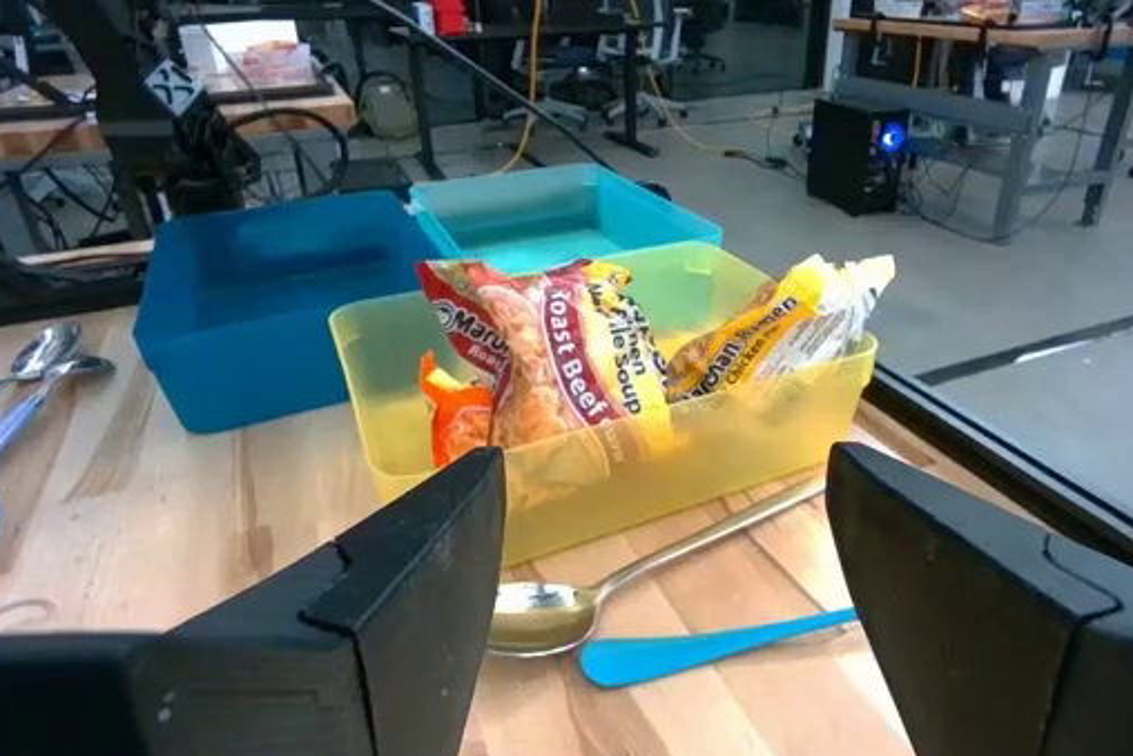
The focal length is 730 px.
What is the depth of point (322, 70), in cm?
188.8
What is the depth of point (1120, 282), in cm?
260.7
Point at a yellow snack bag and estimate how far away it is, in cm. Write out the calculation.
Location: (799, 324)
Opposite edges: (759, 293), (805, 367)
Span in the image = √((805 - 759)² + (367 - 293)²) = 87 px
Actual span ≈ 4.1 cm
Depth = focal length × actual span / span in the image = 730 × 4.1 / 87 = 34.4 cm
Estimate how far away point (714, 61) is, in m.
5.136
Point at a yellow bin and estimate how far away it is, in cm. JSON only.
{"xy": [759, 431], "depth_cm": 34.6}
